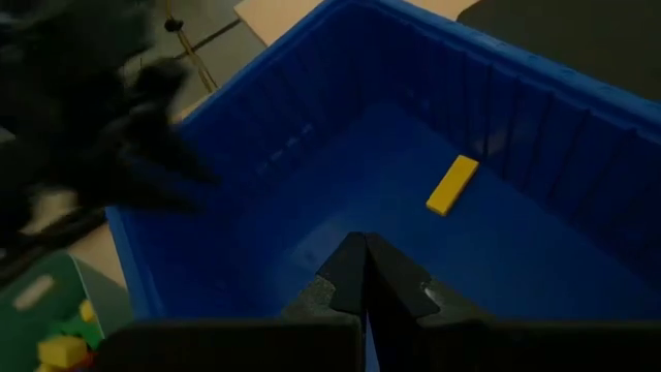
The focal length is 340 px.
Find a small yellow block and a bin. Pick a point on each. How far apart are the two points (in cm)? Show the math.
Small yellow block: pixel (444, 196), depth ≈ 45.5 cm
Bin: pixel (384, 91), depth ≈ 55.2 cm
Gap across the image ≈ 18.4 cm
Depth gap = 55.2 - 45.5 = 9.7 cm
Distance = √(gap across the image² + depth gap²) = √(18.4² + 9.7²) = 20.8 cm
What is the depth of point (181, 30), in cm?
115.6
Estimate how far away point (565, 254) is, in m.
0.38
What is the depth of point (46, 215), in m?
0.74
